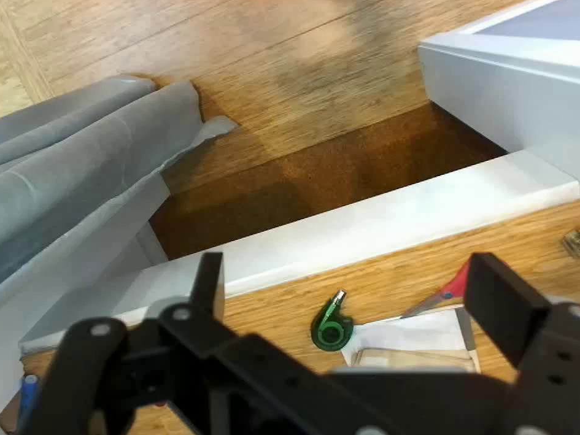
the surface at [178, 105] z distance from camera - 1.029 metres
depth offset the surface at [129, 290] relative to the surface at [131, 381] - 0.580 metres
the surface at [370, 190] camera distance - 1.332 metres
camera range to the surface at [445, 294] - 0.541 metres
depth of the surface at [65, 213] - 0.505 metres
